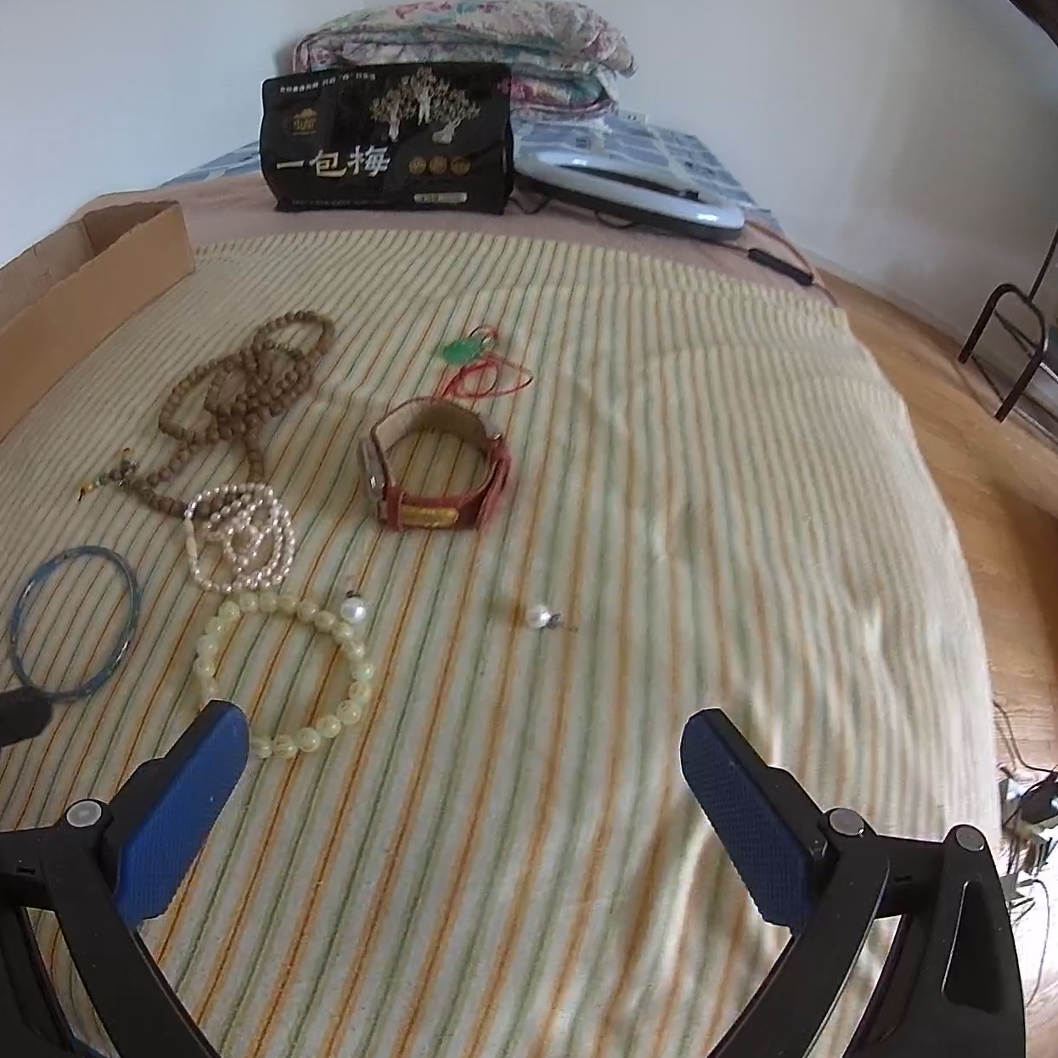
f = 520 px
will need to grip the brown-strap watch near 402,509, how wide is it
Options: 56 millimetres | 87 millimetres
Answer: 56 millimetres
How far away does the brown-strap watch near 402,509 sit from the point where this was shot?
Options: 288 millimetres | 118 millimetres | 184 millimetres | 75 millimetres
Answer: 184 millimetres
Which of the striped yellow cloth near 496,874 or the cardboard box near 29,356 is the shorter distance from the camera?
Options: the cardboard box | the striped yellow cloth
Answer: the striped yellow cloth
